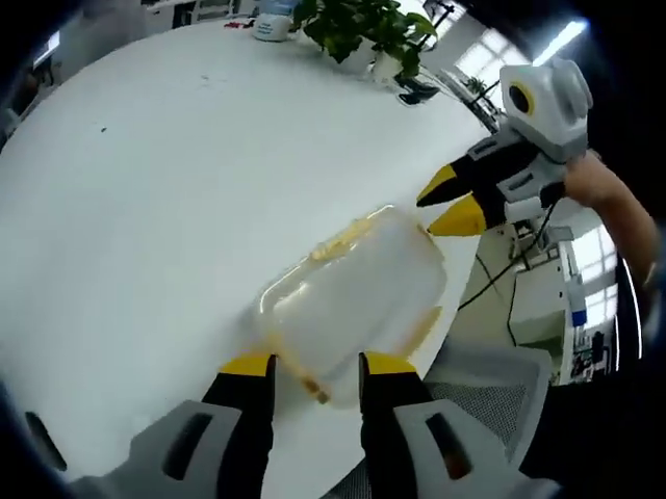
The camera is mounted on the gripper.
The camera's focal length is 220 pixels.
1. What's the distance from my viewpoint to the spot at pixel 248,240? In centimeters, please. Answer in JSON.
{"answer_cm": 21.4}
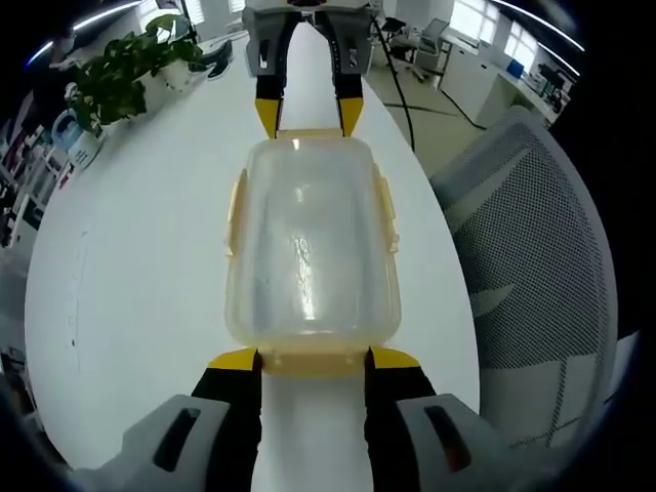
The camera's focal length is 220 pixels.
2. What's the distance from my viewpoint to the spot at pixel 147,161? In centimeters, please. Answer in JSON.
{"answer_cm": 28.3}
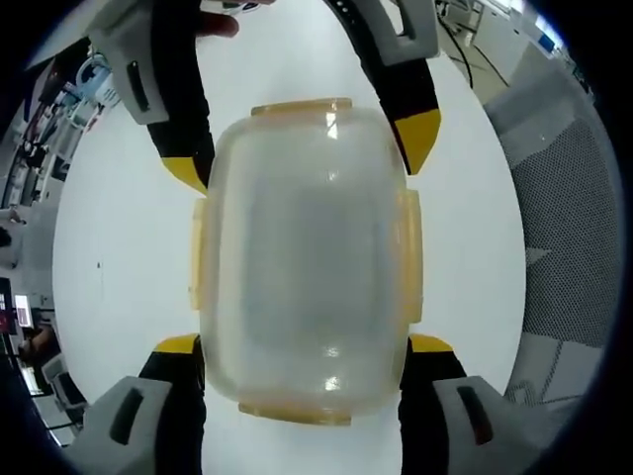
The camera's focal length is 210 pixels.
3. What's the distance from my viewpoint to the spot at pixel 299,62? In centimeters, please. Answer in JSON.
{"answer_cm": 20.3}
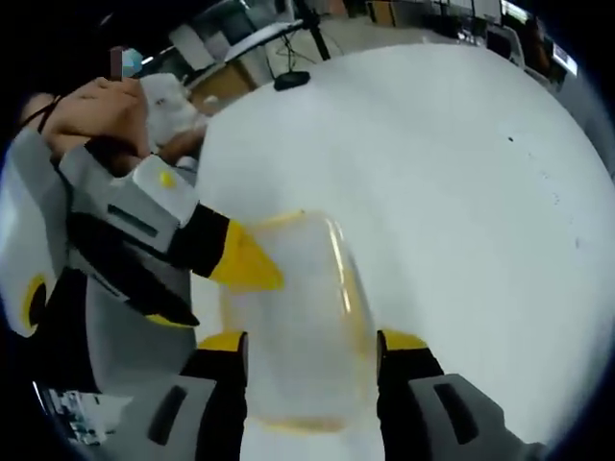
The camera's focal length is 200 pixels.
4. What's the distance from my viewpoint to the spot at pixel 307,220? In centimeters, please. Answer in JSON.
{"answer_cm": 25.0}
